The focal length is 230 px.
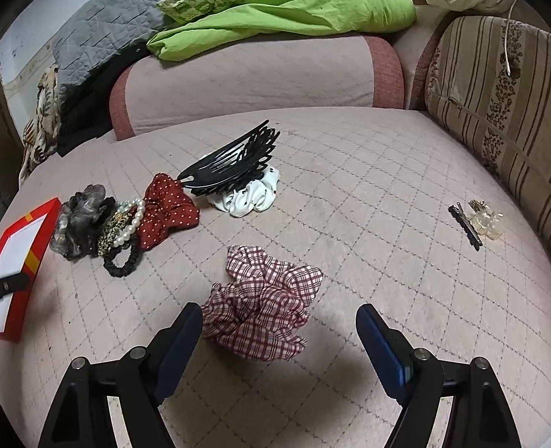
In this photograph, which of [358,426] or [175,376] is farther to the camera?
[358,426]

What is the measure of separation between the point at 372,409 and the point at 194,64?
0.648 metres

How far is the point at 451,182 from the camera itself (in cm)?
25.4

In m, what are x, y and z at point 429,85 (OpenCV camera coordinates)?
(0.376, -0.355, 0.398)

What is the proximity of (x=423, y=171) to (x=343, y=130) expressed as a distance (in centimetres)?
15.3

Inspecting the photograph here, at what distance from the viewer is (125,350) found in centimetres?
14.0

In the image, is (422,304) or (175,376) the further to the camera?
(422,304)

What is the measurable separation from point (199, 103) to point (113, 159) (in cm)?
23.6

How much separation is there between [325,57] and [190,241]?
1.620ft

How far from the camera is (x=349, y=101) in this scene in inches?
18.81

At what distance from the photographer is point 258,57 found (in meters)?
0.426

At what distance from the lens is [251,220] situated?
9.17 inches

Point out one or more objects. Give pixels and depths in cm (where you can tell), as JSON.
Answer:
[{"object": "grey scrunchie", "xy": [79, 224]}, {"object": "black hair tie", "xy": [122, 264]}, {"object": "white scrunchie", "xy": [251, 198], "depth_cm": 23.3}, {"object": "red dotted scrunchie", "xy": [169, 213], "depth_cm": 22.3}, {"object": "pearl bracelet", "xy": [132, 228]}, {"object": "checked scrunchie", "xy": [263, 303], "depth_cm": 13.7}]

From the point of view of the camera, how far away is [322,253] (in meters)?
0.195

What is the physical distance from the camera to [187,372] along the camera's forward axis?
0.430 ft

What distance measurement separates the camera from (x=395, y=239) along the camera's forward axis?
7.73 inches

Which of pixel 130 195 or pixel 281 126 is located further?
pixel 281 126

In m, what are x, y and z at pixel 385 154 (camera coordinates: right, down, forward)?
(0.161, -0.105, 0.303)
